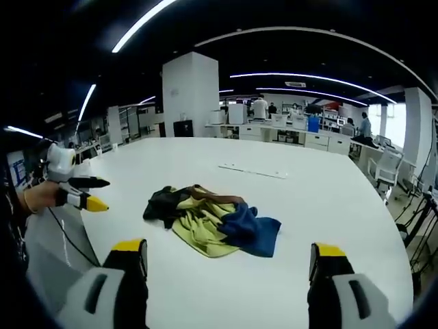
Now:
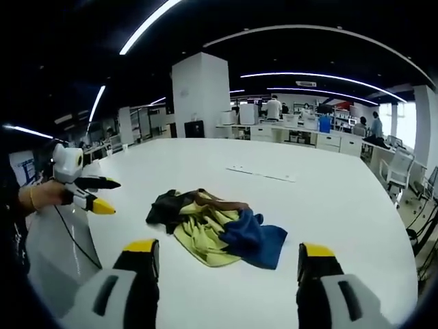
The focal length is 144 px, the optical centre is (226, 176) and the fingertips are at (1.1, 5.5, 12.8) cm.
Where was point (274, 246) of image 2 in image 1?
[270, 235]
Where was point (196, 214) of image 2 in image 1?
[193, 208]
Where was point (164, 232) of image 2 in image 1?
[162, 227]
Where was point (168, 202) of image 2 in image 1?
[165, 198]
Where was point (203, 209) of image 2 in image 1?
[200, 203]
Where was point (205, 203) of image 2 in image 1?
[202, 197]
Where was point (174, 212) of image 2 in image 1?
[172, 207]
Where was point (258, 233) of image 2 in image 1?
[254, 225]
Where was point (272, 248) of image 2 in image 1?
[268, 237]
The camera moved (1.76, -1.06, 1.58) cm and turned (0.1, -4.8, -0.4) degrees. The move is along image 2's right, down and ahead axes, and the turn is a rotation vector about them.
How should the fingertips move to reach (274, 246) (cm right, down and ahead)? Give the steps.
Match in image 1: (270, 235)
Lens distortion: too large to triangulate
Estimated depth ≈ 23.4 cm
Right of the camera ≈ 9.0 cm
Down from the camera ≈ 13.0 cm
Offset = (right, down, depth) − fingertips = (9.0, 13.0, 23.4) − (1.1, 5.5, 12.8) = (7.9, 7.5, 10.6) cm
Is that point where the fingertips would close? no
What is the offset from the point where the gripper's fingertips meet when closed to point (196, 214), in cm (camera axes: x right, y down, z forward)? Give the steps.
Match in image 1: (193, 208)
Lens distortion: small
Without the rotation = (193, 208) rotated by (-0.1, 4.8, 0.4) degrees = (205, 208)
Parallax in x = 205 − 196 = 9 px, too small to triangulate
Estimated depth ≈ 31.3 cm
Right of the camera ≈ -6.6 cm
Down from the camera ≈ 8.6 cm
Offset = (right, down, depth) − fingertips = (-6.6, 8.6, 31.3) − (1.1, 5.5, 12.8) = (-7.7, 3.1, 18.5) cm
Is that point where the fingertips would close? no
